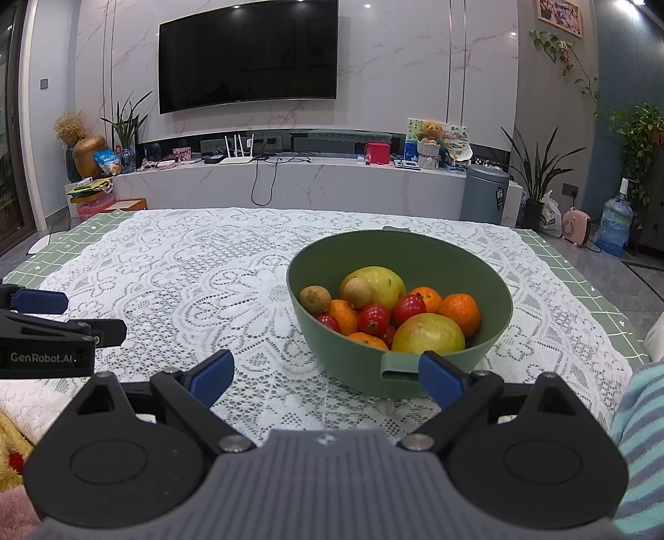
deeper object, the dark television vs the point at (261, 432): dark television
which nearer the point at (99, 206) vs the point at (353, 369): point at (353, 369)
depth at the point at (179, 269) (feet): 1.4
